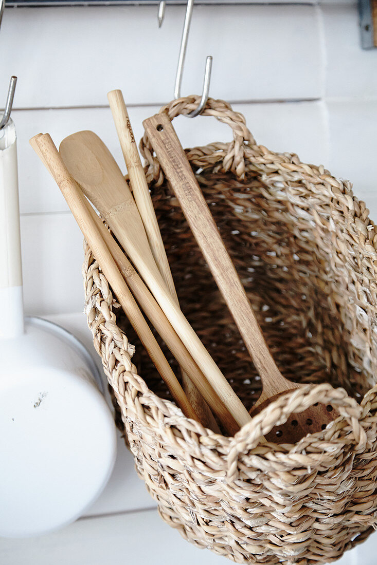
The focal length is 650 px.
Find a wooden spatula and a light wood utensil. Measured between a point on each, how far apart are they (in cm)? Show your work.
Wooden spatula: pixel (229, 281), depth ~ 47.5 cm
Light wood utensil: pixel (153, 228), depth ~ 47.7 cm
Gap across the image ~ 6.8 cm
Depth gap = 47.7 - 47.5 = 0.2 cm
Straight-line distance = sqrt(gap across the image**2 + depth gap**2) = sqrt(6.8**2 + 0.2**2) = 6.8 cm
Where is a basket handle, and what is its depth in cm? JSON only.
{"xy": [298, 406], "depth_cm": 36.3}
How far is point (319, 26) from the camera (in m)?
0.58
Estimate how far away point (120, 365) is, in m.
0.41
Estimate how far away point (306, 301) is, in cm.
56.2
